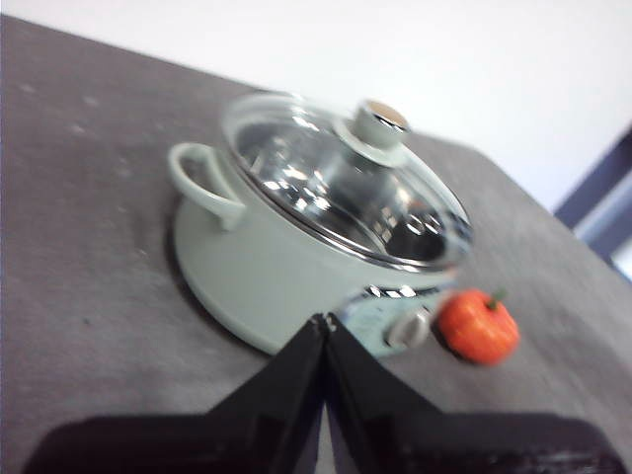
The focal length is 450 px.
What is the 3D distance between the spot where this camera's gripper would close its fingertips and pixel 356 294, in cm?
17.4

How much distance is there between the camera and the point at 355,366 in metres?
0.097

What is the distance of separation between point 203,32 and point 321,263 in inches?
23.59

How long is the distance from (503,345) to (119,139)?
475 mm

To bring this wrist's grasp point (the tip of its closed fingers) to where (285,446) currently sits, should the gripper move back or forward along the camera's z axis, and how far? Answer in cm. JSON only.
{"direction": "back", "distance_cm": 5.7}

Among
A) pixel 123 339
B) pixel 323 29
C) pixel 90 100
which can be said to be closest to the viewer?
pixel 123 339

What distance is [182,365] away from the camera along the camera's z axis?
1.083ft

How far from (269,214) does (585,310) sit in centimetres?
64.0

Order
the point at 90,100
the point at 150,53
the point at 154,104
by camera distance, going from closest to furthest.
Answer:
1. the point at 90,100
2. the point at 154,104
3. the point at 150,53

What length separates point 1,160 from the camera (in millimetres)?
403

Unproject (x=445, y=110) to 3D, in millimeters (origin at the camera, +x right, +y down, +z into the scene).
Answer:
(296, -308, 1087)

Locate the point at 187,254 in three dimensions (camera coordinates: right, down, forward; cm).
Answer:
(-10.8, 1.3, 35.7)

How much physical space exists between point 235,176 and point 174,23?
52.8 centimetres

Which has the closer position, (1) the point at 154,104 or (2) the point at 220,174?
(2) the point at 220,174

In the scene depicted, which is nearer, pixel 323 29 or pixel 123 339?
pixel 123 339

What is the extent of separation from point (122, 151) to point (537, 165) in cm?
123.7

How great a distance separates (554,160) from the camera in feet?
4.550

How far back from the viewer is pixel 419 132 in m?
1.104

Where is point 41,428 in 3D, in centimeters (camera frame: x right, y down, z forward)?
(-16.3, 11.0, 25.9)

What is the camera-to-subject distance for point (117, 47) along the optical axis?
0.689 m

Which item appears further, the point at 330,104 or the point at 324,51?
the point at 330,104

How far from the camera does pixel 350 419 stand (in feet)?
0.277

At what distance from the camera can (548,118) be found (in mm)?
1247

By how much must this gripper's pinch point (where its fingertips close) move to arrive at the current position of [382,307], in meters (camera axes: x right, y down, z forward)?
(0.042, 0.022, 0.180)

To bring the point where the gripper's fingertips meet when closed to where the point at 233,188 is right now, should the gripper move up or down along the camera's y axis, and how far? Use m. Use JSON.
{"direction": "up", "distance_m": 0.061}

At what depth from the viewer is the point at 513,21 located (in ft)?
3.190

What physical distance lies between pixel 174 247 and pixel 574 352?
532mm
